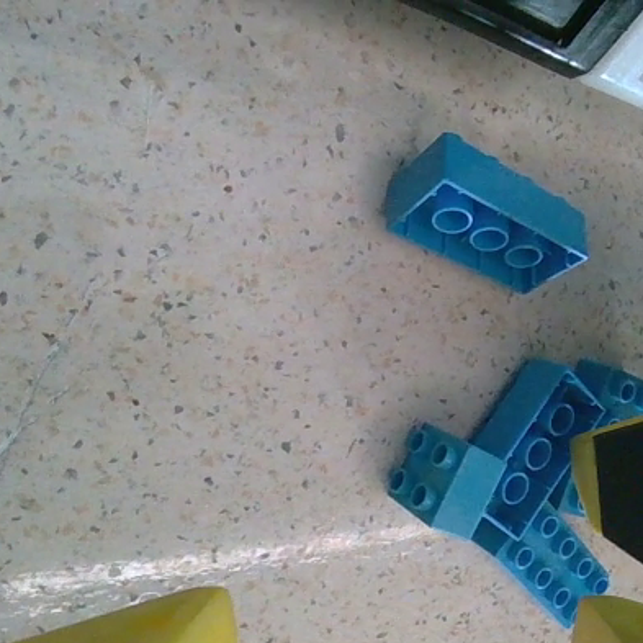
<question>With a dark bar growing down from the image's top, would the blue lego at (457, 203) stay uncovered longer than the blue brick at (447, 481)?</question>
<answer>no</answer>
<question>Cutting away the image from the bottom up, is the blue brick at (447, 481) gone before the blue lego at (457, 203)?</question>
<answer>yes</answer>
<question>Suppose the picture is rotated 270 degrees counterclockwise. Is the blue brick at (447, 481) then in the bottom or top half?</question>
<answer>bottom</answer>
